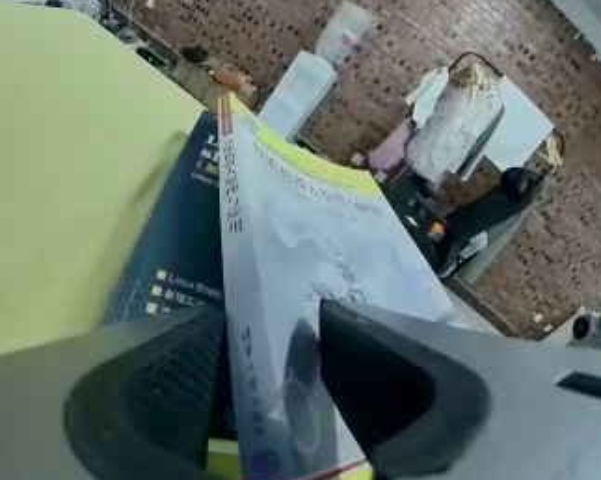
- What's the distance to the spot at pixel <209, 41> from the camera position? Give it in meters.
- The camera sees the spot at pixel <209, 41> at a depth of 2.009 m.
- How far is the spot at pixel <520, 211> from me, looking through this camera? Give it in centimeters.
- From the lens, the spot at pixel <520, 211> is about 129.7 cm away.
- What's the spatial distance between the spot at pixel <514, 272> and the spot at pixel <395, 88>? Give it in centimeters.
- A straight line from the spot at pixel <514, 272> to the spot at pixel <395, 88> would be 221.3 cm long.
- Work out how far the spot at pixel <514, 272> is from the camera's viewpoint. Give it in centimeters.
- Measured from the camera, the spot at pixel <514, 272> is 261.5 cm away.
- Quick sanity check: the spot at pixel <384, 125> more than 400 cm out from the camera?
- no
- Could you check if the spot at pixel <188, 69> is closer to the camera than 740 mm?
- no
